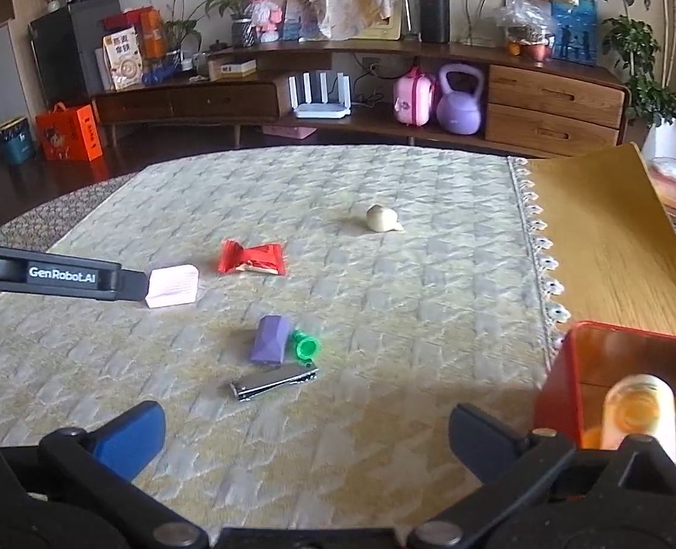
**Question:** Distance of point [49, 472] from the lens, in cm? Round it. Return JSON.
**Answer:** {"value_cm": 7}

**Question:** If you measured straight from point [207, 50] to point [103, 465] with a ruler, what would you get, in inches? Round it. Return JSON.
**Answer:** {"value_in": 89}

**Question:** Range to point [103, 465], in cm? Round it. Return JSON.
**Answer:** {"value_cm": 7}

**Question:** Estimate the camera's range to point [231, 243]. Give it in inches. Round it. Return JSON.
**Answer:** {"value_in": 15}

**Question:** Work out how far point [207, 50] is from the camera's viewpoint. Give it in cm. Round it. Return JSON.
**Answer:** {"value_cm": 192}

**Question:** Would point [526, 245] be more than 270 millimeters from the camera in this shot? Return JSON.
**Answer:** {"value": true}

